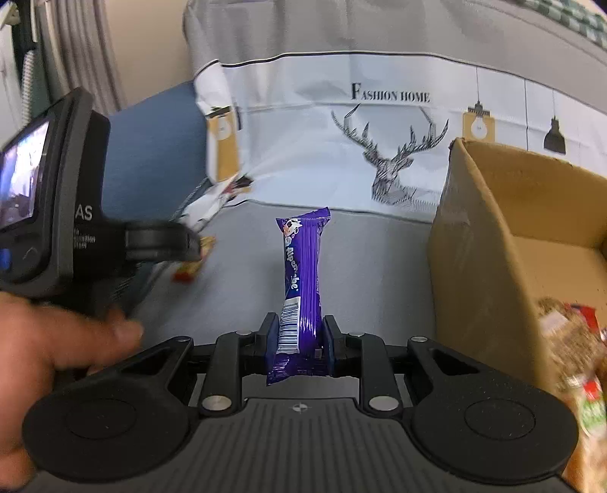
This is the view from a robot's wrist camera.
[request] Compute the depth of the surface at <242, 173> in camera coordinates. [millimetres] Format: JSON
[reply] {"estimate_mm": 457}
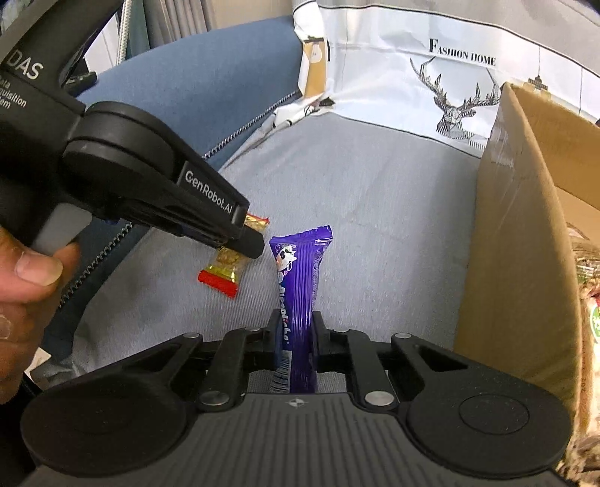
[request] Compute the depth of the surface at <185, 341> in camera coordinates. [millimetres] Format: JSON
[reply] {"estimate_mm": 85}
